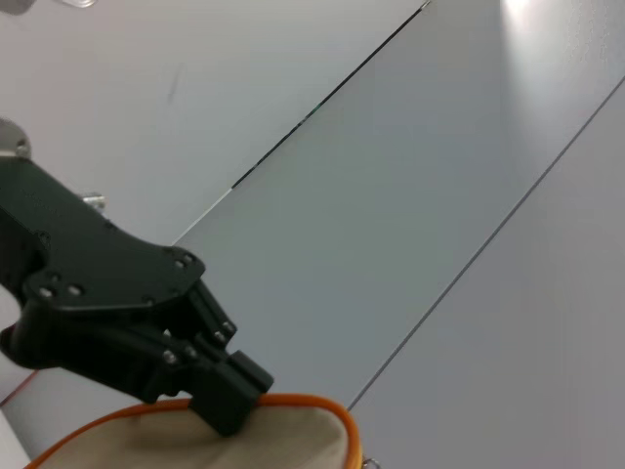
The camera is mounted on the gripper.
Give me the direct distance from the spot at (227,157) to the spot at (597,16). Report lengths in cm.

53.0

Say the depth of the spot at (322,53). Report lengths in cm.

87.1

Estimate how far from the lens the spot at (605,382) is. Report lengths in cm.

51.1

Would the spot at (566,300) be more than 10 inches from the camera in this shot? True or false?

true

